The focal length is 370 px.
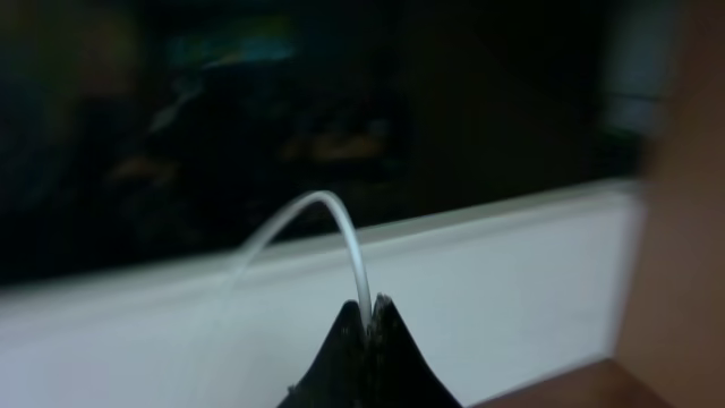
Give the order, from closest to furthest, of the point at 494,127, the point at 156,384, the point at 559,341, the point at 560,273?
1. the point at 156,384
2. the point at 494,127
3. the point at 560,273
4. the point at 559,341

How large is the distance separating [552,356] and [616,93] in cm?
51.9

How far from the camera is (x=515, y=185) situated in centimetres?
65.5

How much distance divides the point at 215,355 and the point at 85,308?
0.510 feet

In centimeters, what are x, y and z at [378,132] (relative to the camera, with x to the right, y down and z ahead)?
(2.9, -10.2, 53.5)

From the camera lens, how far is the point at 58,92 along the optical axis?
393 mm

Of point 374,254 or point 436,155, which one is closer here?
point 374,254

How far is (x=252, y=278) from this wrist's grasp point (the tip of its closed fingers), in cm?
39.0

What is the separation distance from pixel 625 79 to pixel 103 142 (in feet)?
2.75

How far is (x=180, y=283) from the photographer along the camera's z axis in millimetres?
440

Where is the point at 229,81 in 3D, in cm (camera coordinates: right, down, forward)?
(-15.9, -14.9, 44.8)

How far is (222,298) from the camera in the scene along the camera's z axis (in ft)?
1.47

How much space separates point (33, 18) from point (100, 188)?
183 millimetres

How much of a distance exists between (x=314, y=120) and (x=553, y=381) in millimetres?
687

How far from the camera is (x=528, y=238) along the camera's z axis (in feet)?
2.00

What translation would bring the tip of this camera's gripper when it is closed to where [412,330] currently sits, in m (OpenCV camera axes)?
(0.084, 0.164, 0.477)

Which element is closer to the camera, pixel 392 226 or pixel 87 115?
pixel 87 115

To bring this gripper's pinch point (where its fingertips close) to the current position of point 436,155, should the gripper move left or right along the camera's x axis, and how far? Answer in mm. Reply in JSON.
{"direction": "right", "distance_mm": 122}

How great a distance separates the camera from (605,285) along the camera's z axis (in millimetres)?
721

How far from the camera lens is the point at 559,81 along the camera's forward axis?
0.63 meters

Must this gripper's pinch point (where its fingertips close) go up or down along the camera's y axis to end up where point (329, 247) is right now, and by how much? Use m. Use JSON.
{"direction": "down", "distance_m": 0.027}

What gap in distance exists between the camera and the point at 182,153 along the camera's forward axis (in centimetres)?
45.1

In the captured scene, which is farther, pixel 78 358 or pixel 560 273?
pixel 560 273

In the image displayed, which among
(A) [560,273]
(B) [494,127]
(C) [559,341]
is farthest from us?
(C) [559,341]

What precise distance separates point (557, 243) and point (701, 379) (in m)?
0.32

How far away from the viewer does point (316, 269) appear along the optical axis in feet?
1.58

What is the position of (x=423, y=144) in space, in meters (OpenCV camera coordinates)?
(0.098, -0.089, 0.567)
